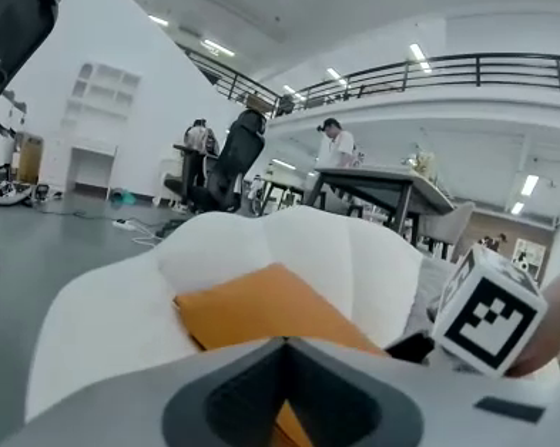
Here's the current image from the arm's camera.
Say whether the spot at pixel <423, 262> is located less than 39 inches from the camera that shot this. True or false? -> True.
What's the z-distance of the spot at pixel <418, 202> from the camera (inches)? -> The depth is 40.2 inches.
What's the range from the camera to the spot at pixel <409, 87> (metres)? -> Depth: 3.110 metres.
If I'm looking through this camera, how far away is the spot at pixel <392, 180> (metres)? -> About 0.846 metres.
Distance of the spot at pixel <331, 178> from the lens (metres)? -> The depth is 1.135 metres.
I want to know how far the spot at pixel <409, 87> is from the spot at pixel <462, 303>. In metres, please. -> They're about 4.438 metres apart.
